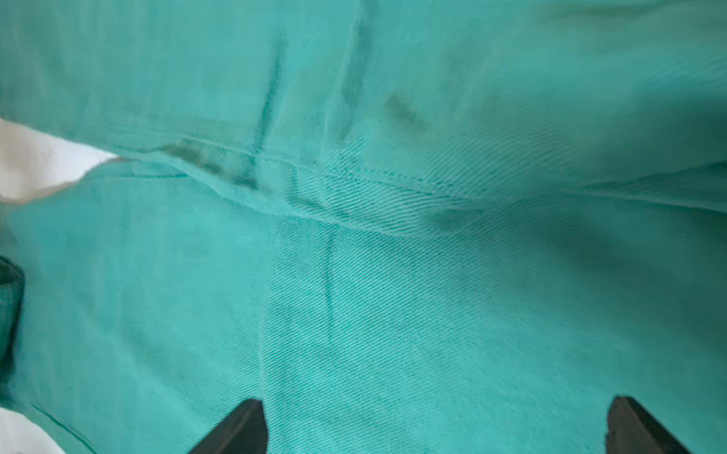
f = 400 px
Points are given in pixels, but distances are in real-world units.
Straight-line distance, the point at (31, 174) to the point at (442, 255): 440 millimeters.
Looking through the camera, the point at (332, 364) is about 197 millimeters away.
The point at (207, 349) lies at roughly 262 millimeters from the camera.
